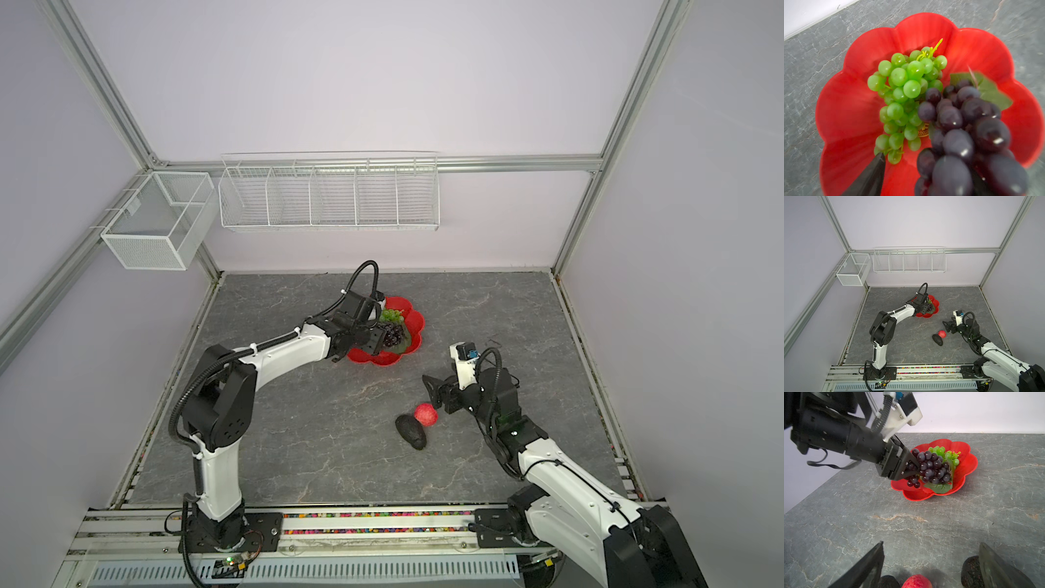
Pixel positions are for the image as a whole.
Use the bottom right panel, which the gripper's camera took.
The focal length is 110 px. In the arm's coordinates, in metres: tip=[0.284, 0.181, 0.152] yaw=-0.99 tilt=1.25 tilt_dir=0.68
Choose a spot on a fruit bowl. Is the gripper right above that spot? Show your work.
Fruit bowl: pixel (967, 466)
Where the gripper would land: (950, 574)
Gap right in the image ~ 0.081 m
Gap up in the image ~ 0.218 m
Image right, in the arm's axes = (cos(yaw), sin(yaw)) = (cos(-0.99), sin(-0.99)) = (0.549, -0.836)
Image up, in the arm's axes = (-sin(yaw), cos(yaw)) = (0.836, 0.549)
Move = gap right * image right + gap up * image up = 0.081 * (0.549, -0.836) + 0.218 * (0.836, 0.549) = (0.227, 0.052) m
New position = tip + move = (0.284, 0.181) + (0.227, 0.052) = (0.511, 0.233) m
Distance to move = sqrt(0.227**2 + 0.052**2) = 0.233 m
Lined up (within 0.02 m)? 0.233 >= 0.02, so no
